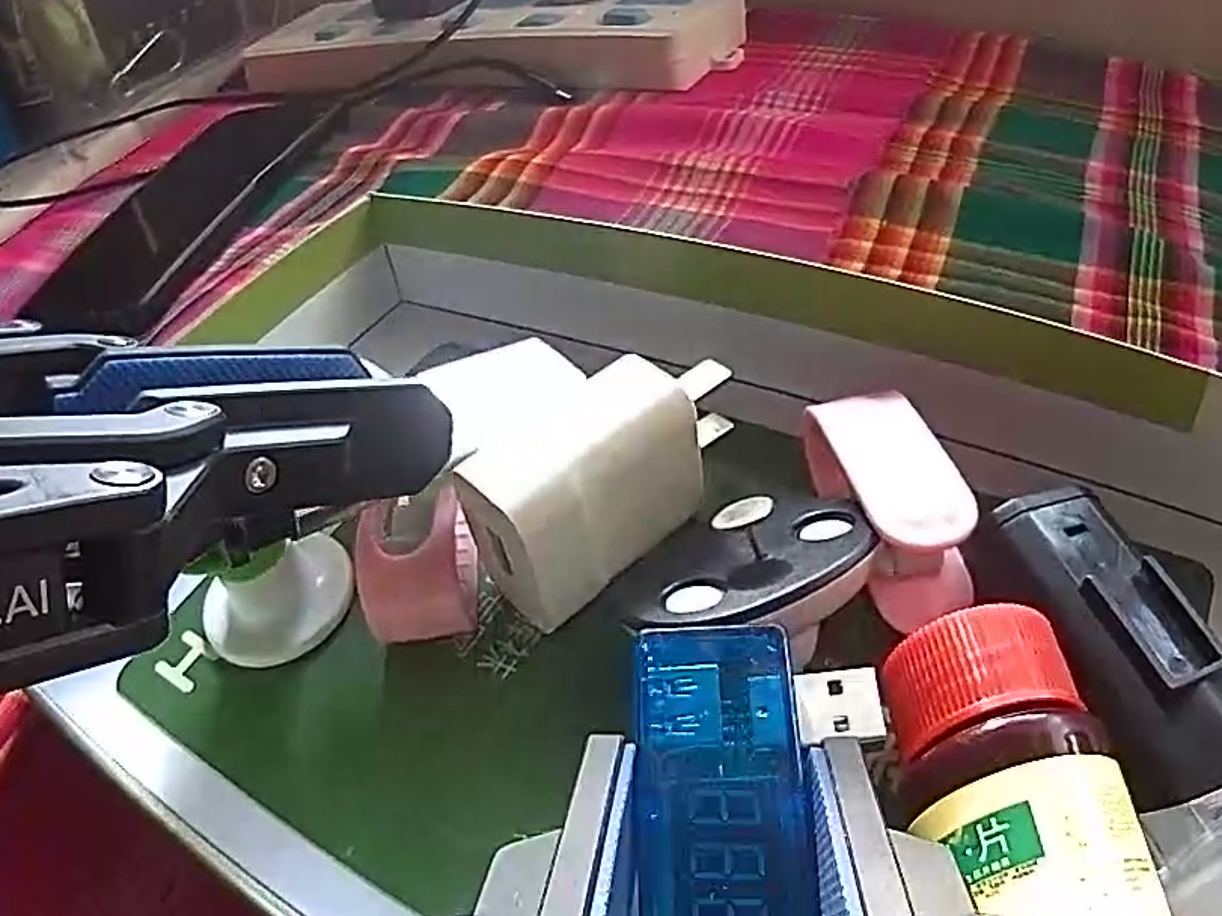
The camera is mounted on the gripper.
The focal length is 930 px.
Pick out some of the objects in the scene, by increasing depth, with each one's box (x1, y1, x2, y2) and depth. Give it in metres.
- brown bottle red cap: [880, 603, 1083, 761], 0.121 m
- black oval device: [610, 493, 877, 631], 0.142 m
- white power adapter: [454, 354, 729, 631], 0.144 m
- pink plastic clip: [354, 479, 478, 645], 0.152 m
- pink plastic clip: [803, 392, 978, 633], 0.155 m
- white suction cup: [202, 533, 354, 669], 0.162 m
- black plastic device: [24, 99, 321, 334], 0.267 m

